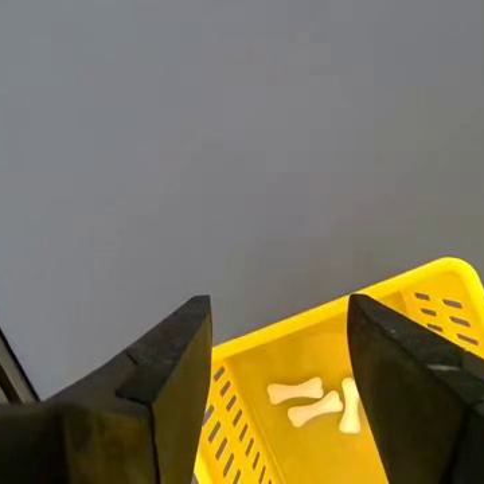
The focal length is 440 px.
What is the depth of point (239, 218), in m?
0.204
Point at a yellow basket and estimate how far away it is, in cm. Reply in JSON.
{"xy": [261, 451], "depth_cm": 20.4}
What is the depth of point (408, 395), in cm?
7.6
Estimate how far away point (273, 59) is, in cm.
19.7
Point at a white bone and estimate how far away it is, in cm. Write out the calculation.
Location: (330, 405)
Opposite edges: (291, 419), (339, 399)
Size in pixels = √((339 - 291)² + (419 - 399)²) = 52 px
Actual size ≈ 2.4 cm
Distance from the camera = focal length × actual size / size in pixels = 440 × 2.4 / 52 = 20.3 cm
